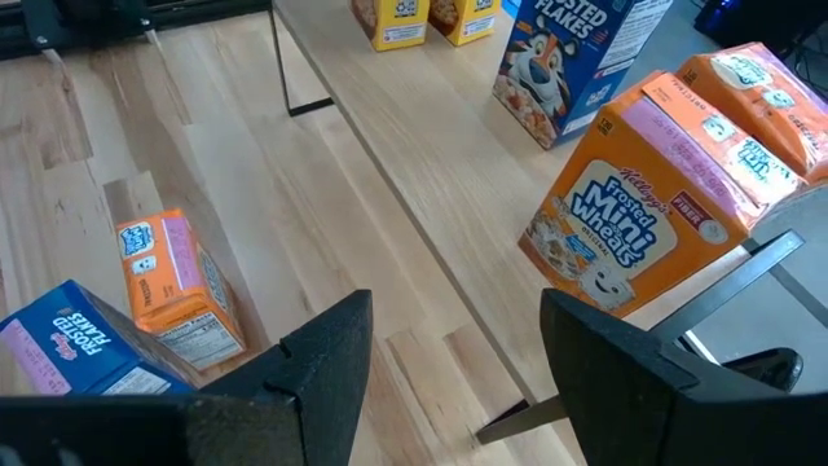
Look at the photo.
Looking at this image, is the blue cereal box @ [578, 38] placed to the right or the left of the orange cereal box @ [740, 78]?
left
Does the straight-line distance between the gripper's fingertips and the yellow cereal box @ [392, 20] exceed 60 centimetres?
No
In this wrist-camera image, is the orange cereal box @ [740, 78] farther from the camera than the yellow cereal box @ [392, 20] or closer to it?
closer
